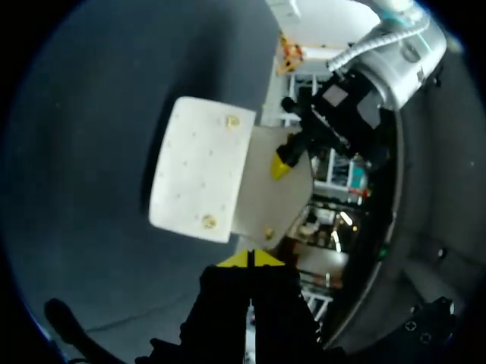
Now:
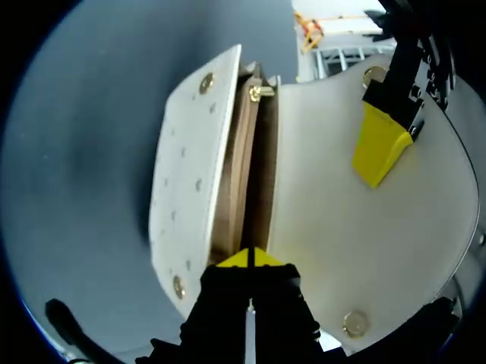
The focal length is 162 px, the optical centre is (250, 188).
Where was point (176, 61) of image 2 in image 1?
[181, 86]
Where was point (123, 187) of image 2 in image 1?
[133, 170]
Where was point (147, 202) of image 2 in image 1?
[147, 185]
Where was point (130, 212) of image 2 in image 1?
[135, 190]
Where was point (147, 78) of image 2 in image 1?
[162, 96]
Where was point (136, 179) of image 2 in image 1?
[143, 166]
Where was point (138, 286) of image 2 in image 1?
[126, 252]
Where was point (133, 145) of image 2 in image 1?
[145, 143]
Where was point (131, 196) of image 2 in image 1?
[138, 177]
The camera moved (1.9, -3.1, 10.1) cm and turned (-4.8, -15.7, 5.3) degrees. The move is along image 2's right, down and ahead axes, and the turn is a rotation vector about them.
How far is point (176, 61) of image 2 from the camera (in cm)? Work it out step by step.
In image 1: (181, 86)
Lens distortion: too large to triangulate
Depth by eye ≈ 14.7 cm
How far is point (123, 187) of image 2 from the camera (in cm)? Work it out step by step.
In image 1: (133, 170)
Lens distortion: too large to triangulate
Depth by eye ≈ 13.9 cm
